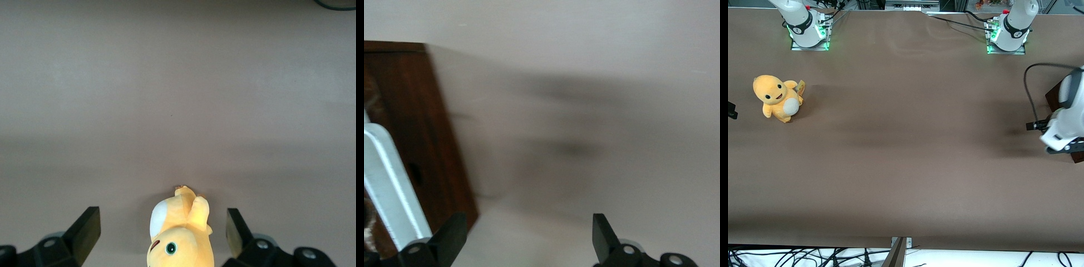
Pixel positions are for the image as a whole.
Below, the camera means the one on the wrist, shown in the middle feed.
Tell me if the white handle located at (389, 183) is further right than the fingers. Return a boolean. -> False
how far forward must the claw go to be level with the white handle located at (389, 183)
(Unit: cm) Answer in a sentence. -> To be level with the white handle located at (389, 183), the gripper must still advance 8.2 centimeters.
